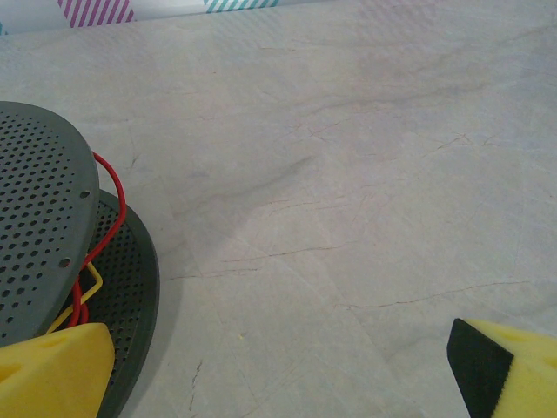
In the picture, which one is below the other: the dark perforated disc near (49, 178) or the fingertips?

the fingertips

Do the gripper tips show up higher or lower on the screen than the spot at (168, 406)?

higher

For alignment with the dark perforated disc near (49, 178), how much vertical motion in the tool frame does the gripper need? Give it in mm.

up: 23 millimetres

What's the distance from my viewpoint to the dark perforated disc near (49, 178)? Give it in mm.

137 millimetres

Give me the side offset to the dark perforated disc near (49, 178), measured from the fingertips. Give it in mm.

left: 93 millimetres

